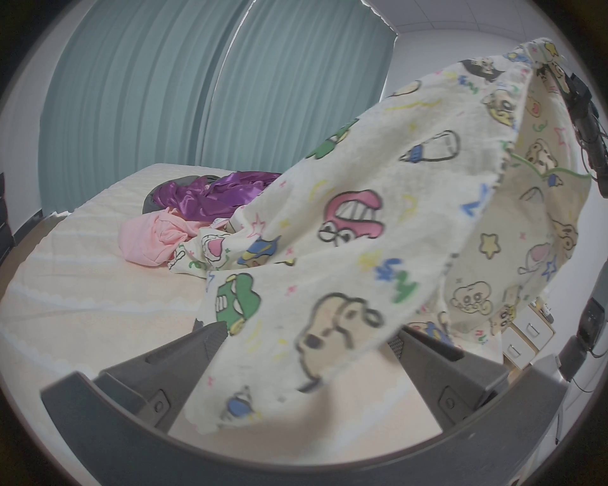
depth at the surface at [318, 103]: 1.25 metres
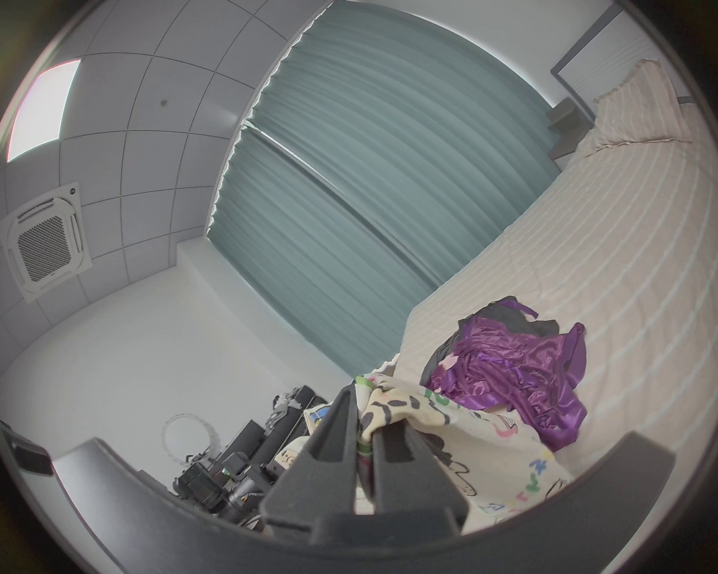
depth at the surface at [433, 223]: 1.36 metres
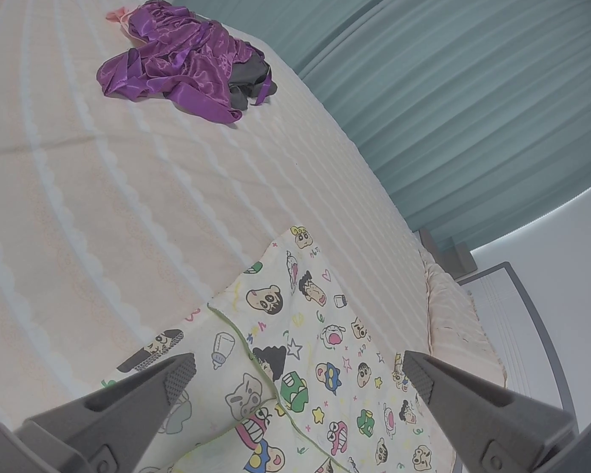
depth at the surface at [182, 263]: 0.22 metres
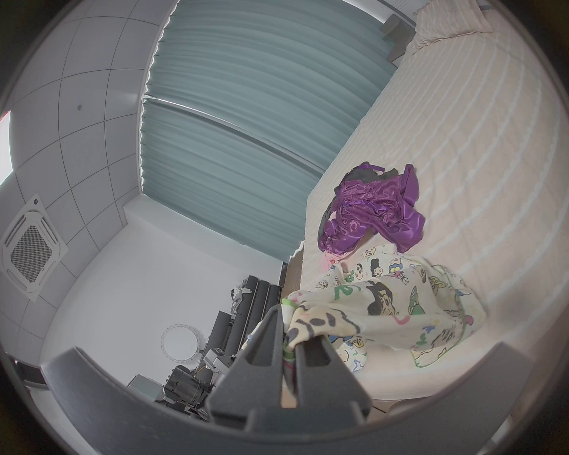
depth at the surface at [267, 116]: 1.30 metres
